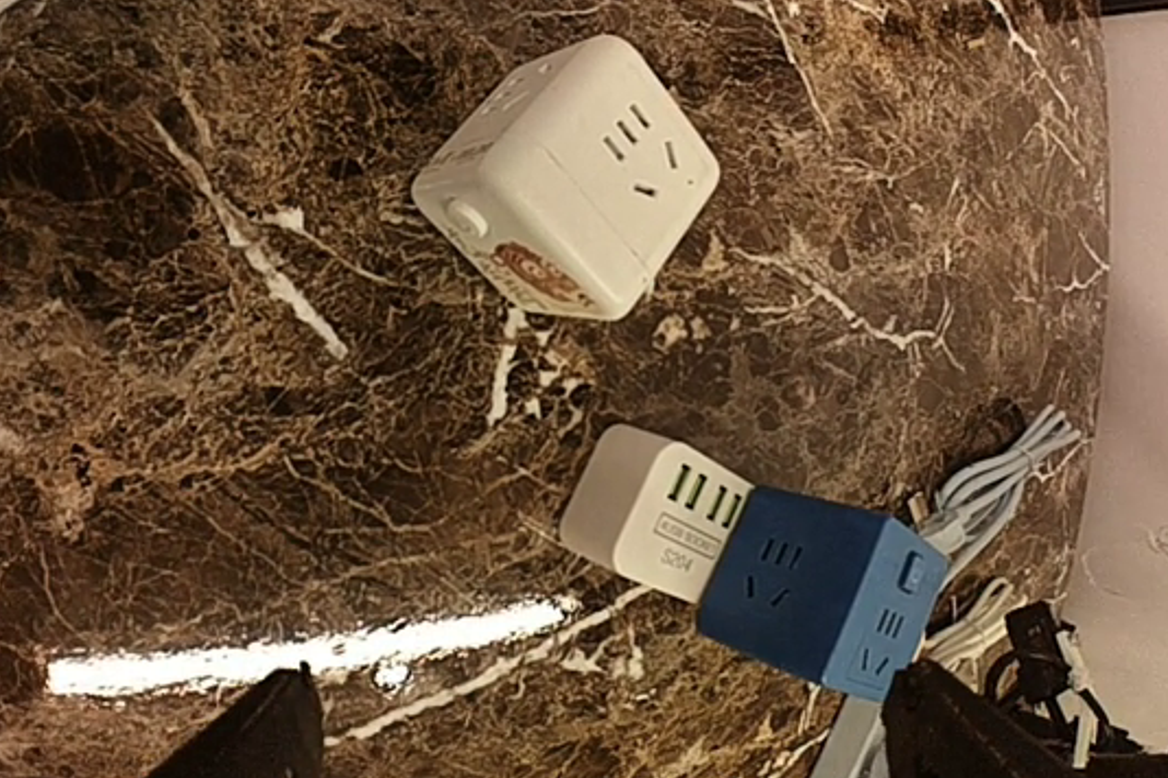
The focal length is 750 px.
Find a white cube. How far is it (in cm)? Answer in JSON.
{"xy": [571, 173], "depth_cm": 18.0}
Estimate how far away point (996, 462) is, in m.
0.422
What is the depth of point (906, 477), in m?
0.397
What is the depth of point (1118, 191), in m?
0.678
